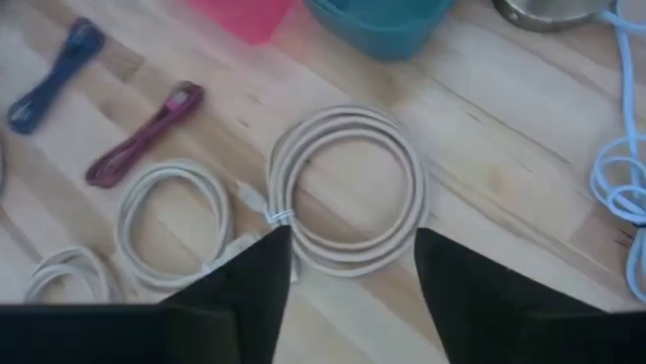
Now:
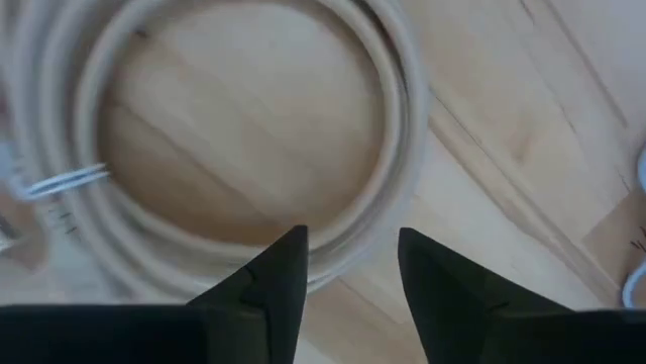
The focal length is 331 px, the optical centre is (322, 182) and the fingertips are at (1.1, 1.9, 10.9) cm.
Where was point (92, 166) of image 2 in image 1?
[289, 209]
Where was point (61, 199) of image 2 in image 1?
[280, 222]
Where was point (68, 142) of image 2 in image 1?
[283, 201]
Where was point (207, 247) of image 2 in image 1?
[332, 244]
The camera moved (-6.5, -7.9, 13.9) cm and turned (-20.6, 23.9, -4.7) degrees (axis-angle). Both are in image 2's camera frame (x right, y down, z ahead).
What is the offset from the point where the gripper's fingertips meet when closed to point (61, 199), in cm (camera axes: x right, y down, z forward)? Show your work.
In image 1: (280, 222)
Lens distortion: small
Without the rotation = (280, 222) rotated by (20.6, -23.9, 4.7) degrees = (119, 85)
Parallax in y = 85 - 199 = -114 px
Pixels from centre = 85 - 182 = -97 px
Depth = (focal length * move down - pixels from centre * move ahead) / parallax = (331 * (-7.9) - (-97) * 13.9) / (-114) = (-2614.9 - (-1348.3)) / (-114) = -1266.6 / (-114) = 11.1 cm
Right of the camera ≈ -8.9 cm
Down from the camera ≈ 0.6 cm
From the fingertips = (right, down, depth) - fingertips = (-8.9, 0.6, 11.1) - (1.1, 1.9, 10.9) = (-10.0, -1.3, 0.2) cm
Would the fingertips close on that exact spot? no
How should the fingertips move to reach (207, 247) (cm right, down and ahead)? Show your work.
In image 1: (332, 244)
Lens distortion: small
Without the rotation = (332, 244) rotated by (20.6, -23.9, 4.7) degrees = (185, 117)
Parallax in y = 117 - 247 = -130 px
Pixels from centre = 117 - 182 = -65 px
Depth = (focal length * move down - pixels from centre * move ahead) / parallax = (331 * (-7.9) - (-65) * 13.9) / (-130) = (-2614.9 - (-903.5)) / (-130) = -1711.4 / (-130) = 13.2 cm
Right of the camera = (x - centre x) * depth / focal length = (207 - 322) * 13.2 / 331 = -4.6 cm
Down from the camera = (y - centre y) * depth / focal length = (247 - 182) * 13.2 / 331 = 2.6 cm
From the fingertips = (right, down, depth) - fingertips = (-4.6, 2.6, 13.2) - (1.1, 1.9, 10.9) = (-5.7, 0.7, 2.3) cm
Would the fingertips close on that exact spot? no
